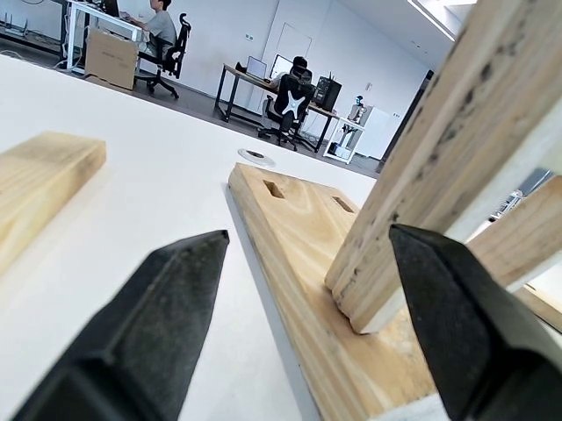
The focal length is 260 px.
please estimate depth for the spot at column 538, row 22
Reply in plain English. The camera is 7.6cm from the spot at column 538, row 22.
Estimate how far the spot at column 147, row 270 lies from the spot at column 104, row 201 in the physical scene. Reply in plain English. I'd say 16.6cm.
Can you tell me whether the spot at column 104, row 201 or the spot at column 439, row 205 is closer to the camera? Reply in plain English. Going with the spot at column 439, row 205.
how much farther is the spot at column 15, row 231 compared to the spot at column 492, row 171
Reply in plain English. by 3.6cm
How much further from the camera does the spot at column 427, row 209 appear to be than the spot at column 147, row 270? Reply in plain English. The spot at column 427, row 209 sits 4.4cm further back.
